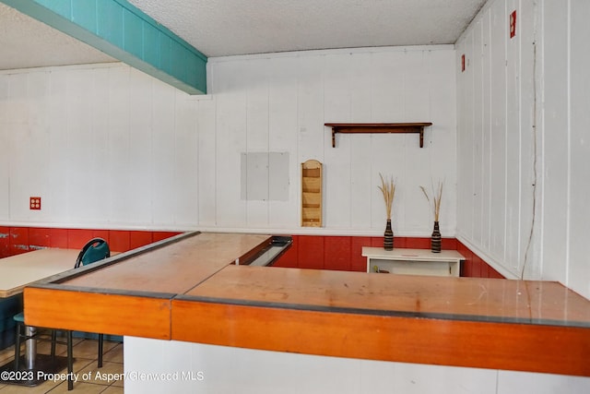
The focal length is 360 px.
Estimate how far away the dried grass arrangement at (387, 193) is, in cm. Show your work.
Endpoints: (390, 177), (387, 219)
Actual span ~ 34.4 cm
Span in the image = sqrt((390 - 387)**2 + (219 - 177)**2) = 42 px
Depth = focal length * actual span / span in the image = 360 * 34.4 / 42 = 294.9 cm
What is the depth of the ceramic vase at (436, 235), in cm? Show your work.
Endpoints: (436, 220), (436, 253)
Actual span ~ 25.0 cm
Span in the image = 253 - 220 = 33 px
Depth = focal length * actual span / span in the image = 360 * 25.0 / 33 = 272.7 cm
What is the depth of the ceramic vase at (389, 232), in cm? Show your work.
Endpoints: (389, 218), (388, 250)
Actual span ~ 25.2 cm
Span in the image = sqrt((389 - 388)**2 + (250 - 218)**2) = 32 px
Depth = focal length * actual span / span in the image = 360 * 25.2 / 32 = 283.5 cm
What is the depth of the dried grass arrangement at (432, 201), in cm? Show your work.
Endpoints: (432, 185), (439, 221)
Actual span ~ 29.5 cm
Span in the image = sqrt((439 - 432)**2 + (221 - 185)**2) = 37 px
Depth = focal length * actual span / span in the image = 360 * 29.5 / 37 = 287.0 cm
